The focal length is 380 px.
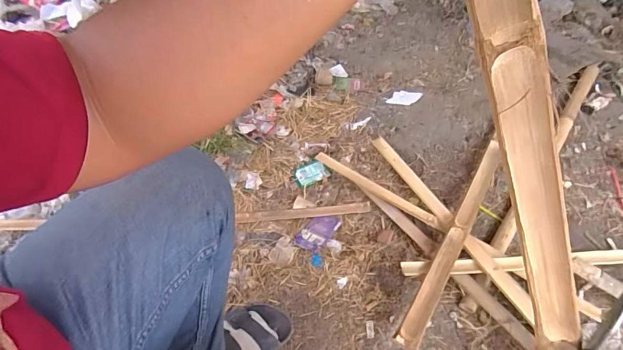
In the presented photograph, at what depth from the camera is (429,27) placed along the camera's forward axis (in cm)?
137.6

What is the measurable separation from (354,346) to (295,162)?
48.9cm

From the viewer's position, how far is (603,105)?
1.088m

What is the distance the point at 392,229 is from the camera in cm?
89.1

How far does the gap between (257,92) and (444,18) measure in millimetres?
1397

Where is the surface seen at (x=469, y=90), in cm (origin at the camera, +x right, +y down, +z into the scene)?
(48.3, -25.9, 115.8)

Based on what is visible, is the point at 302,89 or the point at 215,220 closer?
the point at 215,220

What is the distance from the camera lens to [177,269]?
44.9 centimetres

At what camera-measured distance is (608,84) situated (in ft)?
3.741

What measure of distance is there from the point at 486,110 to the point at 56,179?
1100 millimetres

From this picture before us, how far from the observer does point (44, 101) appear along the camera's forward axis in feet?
0.720

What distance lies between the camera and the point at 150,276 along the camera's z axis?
431mm

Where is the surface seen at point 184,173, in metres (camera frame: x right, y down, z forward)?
(-0.157, -0.002, 0.469)

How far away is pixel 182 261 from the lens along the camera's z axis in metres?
0.452

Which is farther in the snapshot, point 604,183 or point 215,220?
point 604,183

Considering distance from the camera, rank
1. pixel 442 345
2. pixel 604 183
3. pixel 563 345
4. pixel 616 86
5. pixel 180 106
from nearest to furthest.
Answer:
pixel 180 106, pixel 563 345, pixel 442 345, pixel 604 183, pixel 616 86

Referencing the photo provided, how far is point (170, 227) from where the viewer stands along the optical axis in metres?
0.446

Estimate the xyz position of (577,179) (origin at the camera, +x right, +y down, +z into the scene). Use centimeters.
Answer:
(67.2, 1.3, 95.8)

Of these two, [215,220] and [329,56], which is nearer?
[215,220]

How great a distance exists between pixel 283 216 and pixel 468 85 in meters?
0.719

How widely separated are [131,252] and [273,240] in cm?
47.0

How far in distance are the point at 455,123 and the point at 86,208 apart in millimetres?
951

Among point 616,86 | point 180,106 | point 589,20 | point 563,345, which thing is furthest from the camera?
point 589,20
